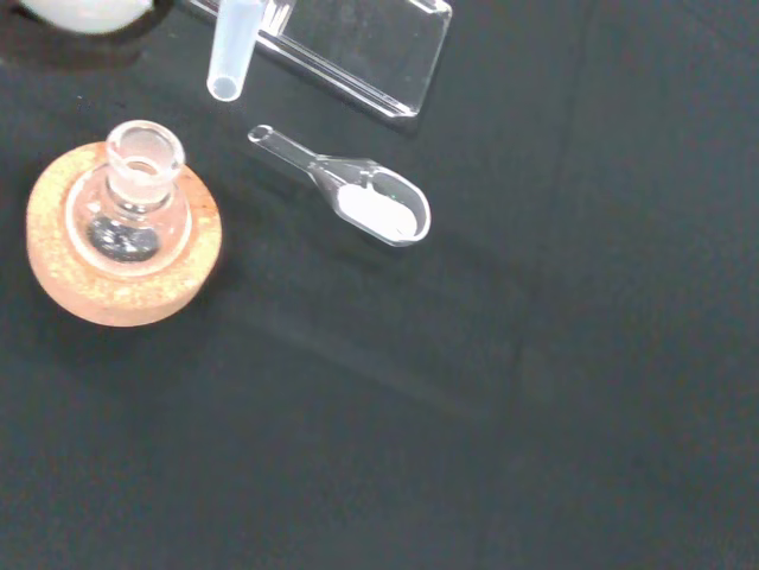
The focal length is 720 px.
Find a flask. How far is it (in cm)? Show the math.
Location: (127, 235)
Opposite edges: (67, 198), (186, 198)
Apparent size = 186 - 67 = 119 px
Actual size ≈ 4.8 cm
Distance = focal length * actual size / apparent size = 720 * 4.8 / 119 = 29.0 cm
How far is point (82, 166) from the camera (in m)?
0.314
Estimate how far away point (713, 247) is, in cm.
52.3
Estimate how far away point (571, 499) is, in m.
0.403
